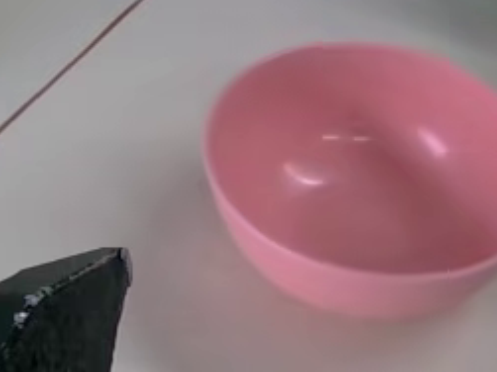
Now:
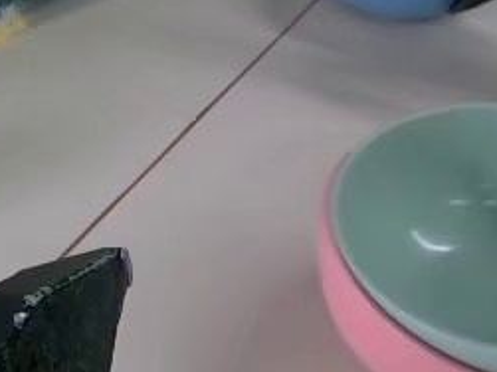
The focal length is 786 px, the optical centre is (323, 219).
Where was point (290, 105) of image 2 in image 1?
[214, 12]
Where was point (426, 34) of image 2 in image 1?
out of view
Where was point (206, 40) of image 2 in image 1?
out of view
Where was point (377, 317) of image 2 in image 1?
moved
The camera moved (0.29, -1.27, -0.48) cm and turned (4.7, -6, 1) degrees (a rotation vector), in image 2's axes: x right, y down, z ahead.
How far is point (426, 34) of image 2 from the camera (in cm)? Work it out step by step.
Same point in image 1: out of view, so can't triangulate
Estimated depth ≈ 49.2 cm
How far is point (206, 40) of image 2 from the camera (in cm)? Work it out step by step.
Same point in image 1: out of view, so can't triangulate
Estimated depth ≈ 47.9 cm
